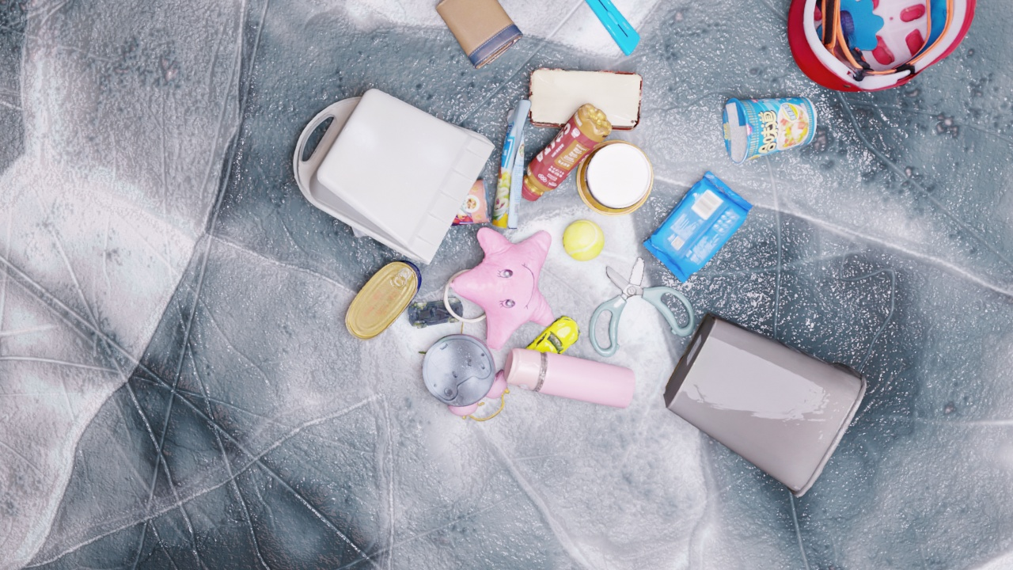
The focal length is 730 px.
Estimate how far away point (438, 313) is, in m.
1.164
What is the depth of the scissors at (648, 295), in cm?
116.0
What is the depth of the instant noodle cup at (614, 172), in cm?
109.1
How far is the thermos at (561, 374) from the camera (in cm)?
114.5
